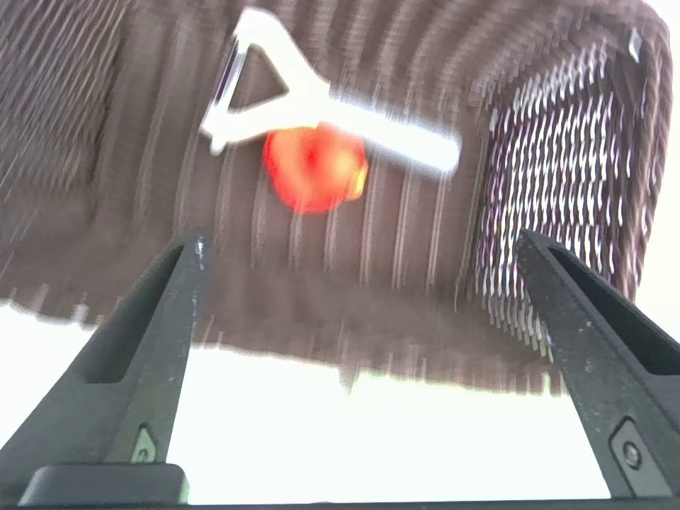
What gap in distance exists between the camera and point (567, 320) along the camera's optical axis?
141mm

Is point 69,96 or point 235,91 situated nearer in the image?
point 69,96

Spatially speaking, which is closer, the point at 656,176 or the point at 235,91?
the point at 656,176

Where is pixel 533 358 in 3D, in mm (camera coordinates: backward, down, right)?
(-223, 50, 94)

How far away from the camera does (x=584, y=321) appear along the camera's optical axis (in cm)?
13.1

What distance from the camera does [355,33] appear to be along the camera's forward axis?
0.900 feet

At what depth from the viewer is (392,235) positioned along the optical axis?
291 mm

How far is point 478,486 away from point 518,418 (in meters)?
0.05

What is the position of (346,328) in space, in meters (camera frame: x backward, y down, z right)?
(-0.207, 0.033, 0.002)

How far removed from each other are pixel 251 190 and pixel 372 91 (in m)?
0.10

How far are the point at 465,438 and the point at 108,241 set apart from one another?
24.9cm

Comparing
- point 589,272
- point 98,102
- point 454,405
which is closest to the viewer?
point 589,272

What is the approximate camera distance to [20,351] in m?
0.23

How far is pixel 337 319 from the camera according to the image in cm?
21.4

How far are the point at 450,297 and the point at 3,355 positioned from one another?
258 millimetres

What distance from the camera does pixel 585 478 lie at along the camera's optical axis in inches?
12.80

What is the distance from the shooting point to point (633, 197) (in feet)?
0.73

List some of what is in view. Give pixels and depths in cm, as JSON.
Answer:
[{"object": "red toy", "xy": [313, 168], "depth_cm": 27.2}, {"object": "white-headed peeler", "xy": [316, 105], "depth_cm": 27.3}, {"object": "basket floor", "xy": [150, 180], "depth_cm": 25.4}]
